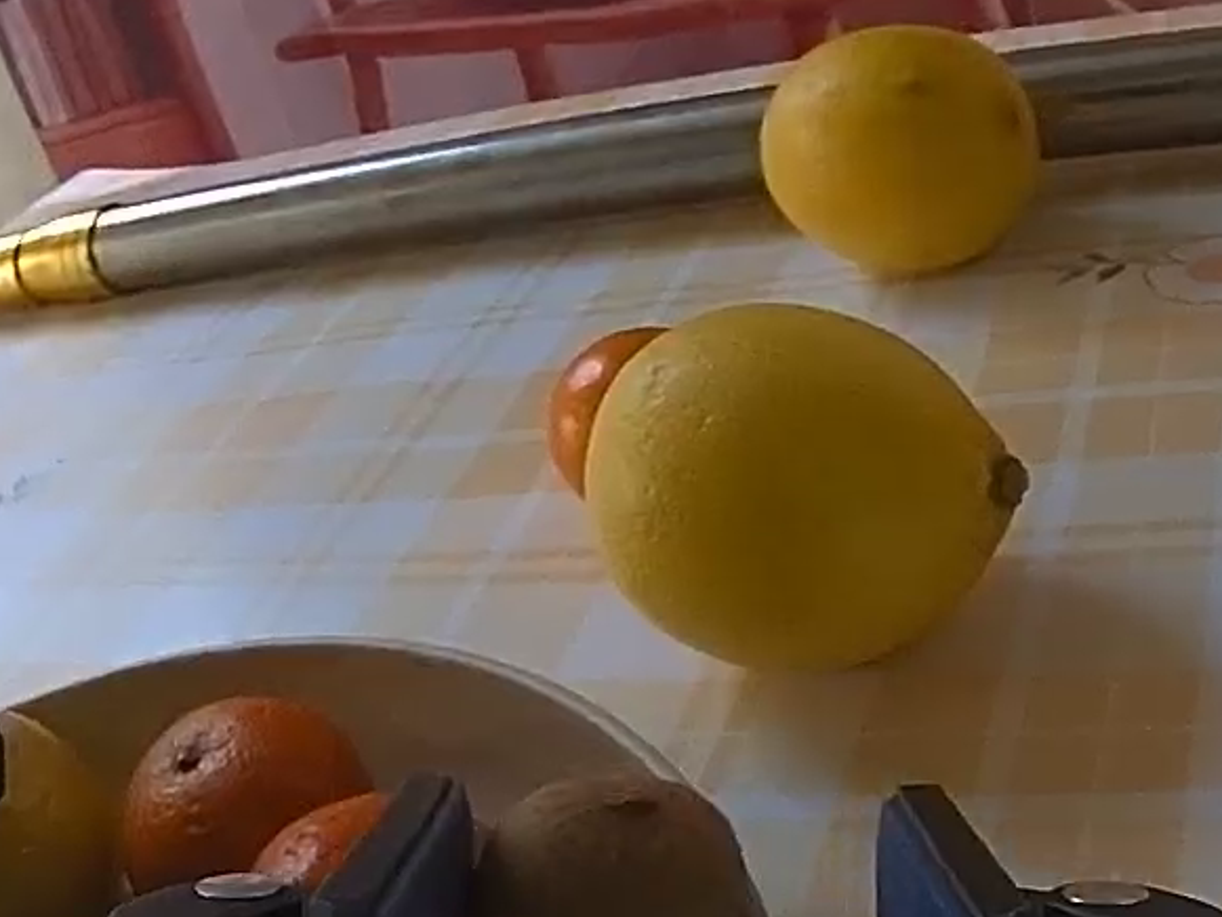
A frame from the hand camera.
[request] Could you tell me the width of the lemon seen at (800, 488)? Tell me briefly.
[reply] In reality, the lemon seen at (800, 488) is 6.0 cm wide.
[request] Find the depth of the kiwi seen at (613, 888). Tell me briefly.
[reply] The kiwi seen at (613, 888) sits 13.3 cm from the camera.
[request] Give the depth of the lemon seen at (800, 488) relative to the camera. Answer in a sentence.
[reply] The camera is separated from the lemon seen at (800, 488) by 21.5 cm.
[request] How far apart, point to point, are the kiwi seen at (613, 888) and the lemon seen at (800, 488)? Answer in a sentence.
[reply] The distance separating the kiwi seen at (613, 888) and the lemon seen at (800, 488) is roughly 9.2 cm.
